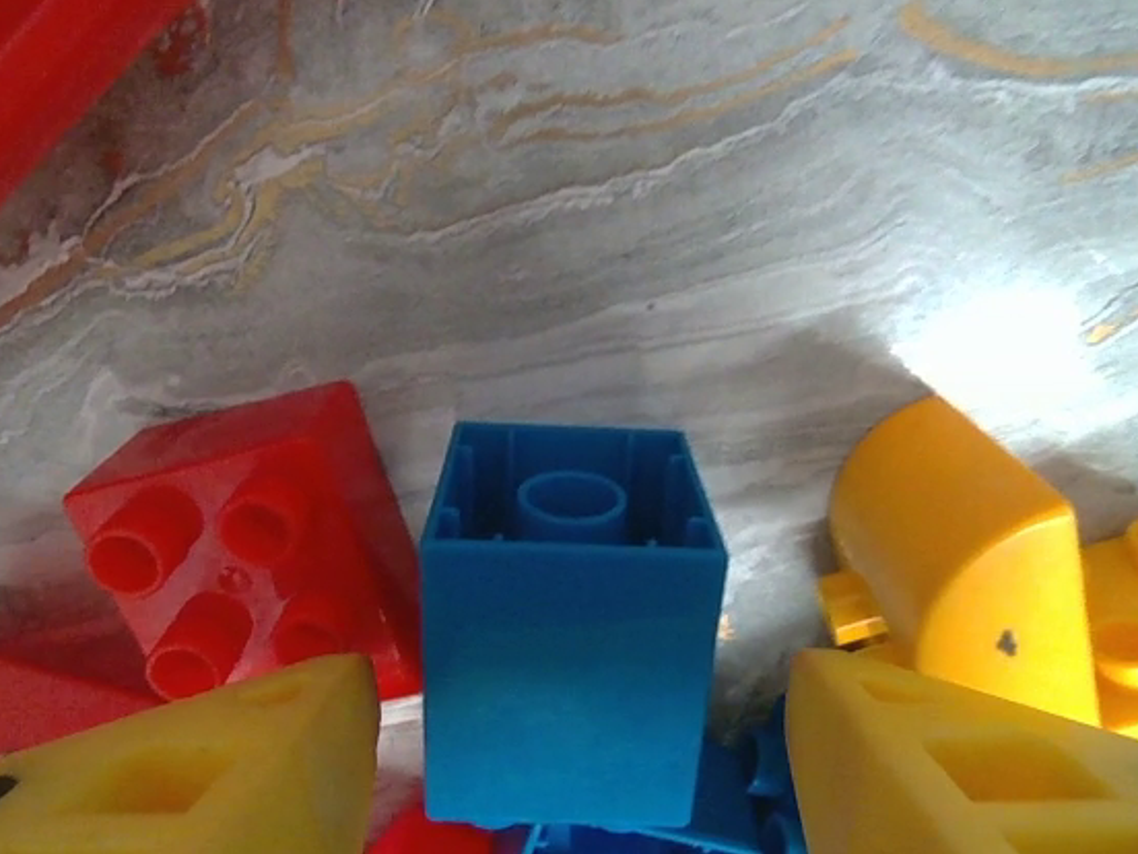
1. How long is it, the blue lego at (574, 562)? A rough figure will do.
2 inches
2. For a 2.2 inches opening, is the blue lego at (574, 562) narrow enough? (yes/no)
yes
